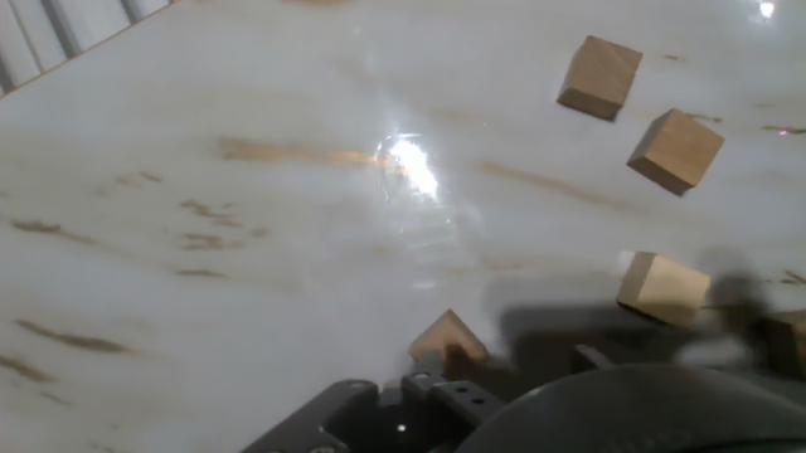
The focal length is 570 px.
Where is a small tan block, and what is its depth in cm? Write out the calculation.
Location: (673, 156)
Edge pixels: (656, 183), (694, 121)
Apparent size = √((694 − 656)² + (183 − 121)²) = 73 px
True size ≈ 3.7 cm
Depth = focal length × true size / apparent size = 570 × 3.7 / 73 = 28.9 cm
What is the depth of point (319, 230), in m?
0.33
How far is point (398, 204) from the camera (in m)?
0.32
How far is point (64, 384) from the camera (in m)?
0.33
